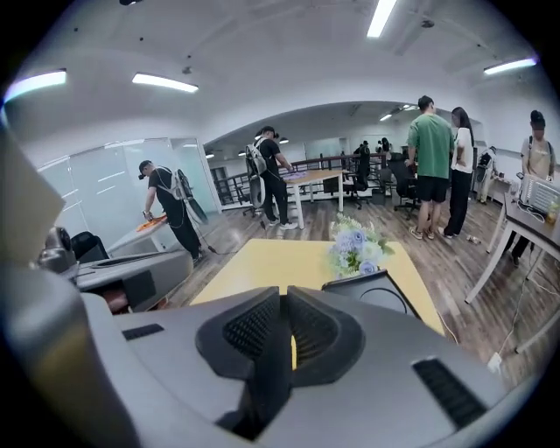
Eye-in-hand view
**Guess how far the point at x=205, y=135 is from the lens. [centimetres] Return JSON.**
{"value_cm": 294.9}

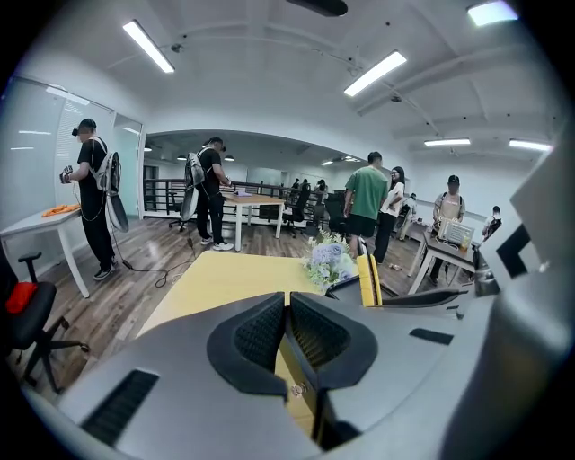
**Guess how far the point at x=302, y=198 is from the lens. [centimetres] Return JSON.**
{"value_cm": 266.9}

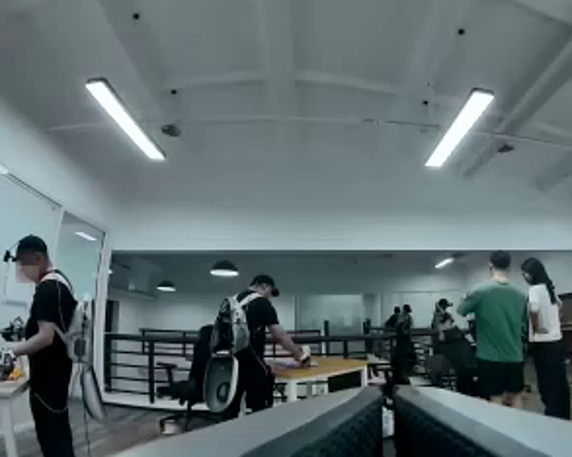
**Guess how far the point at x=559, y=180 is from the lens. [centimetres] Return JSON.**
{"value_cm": 339.7}

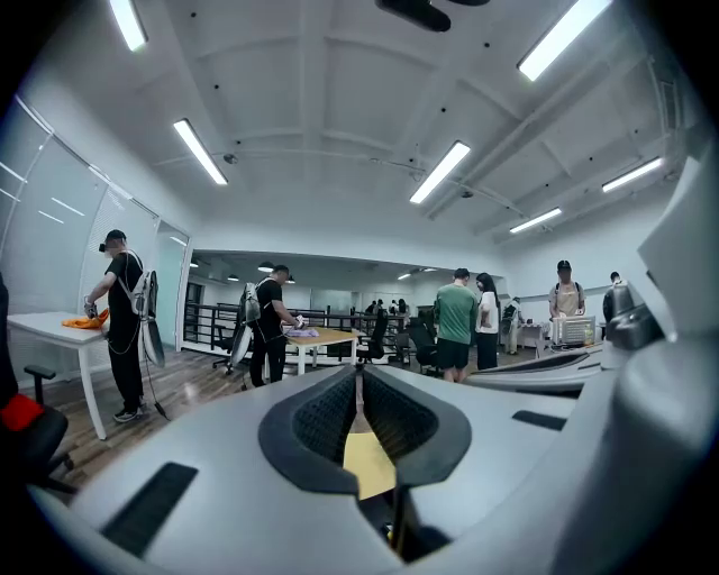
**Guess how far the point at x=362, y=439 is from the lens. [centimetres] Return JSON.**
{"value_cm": 38.6}

